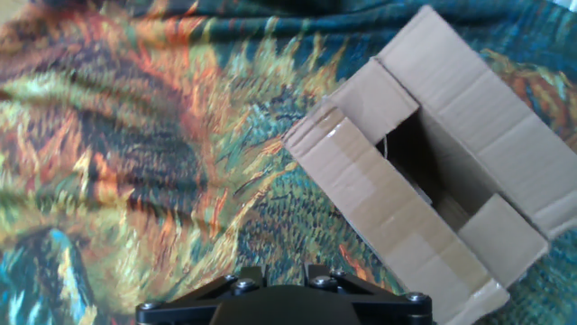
Okay, the box @ (424,171) versus the spot at (513,97): which one's closer to the camera?
A: the box @ (424,171)
B: the spot at (513,97)
Answer:
B: the spot at (513,97)
What is the range offset of the spot at (65,92) behind the spot at (485,73)?
A: 19.0 cm
B: 75.6 cm
C: 37.9 cm
D: 150.7 cm
Answer:
A: 19.0 cm
How far from the camera would you say the spot at (98,308) is?
A: 18.0 cm
B: 29.3 cm
C: 47.6 cm
D: 11.1 cm
Answer:
C: 47.6 cm
How far into the scene is the spot at (512,168), counting from the camera?
A: 32.1 cm
B: 50.0 cm
Answer:
A: 32.1 cm
I'm checking: the spot at (475,185) further than 70 cm from the camera?
A: No
B: Yes
Answer:
A: No
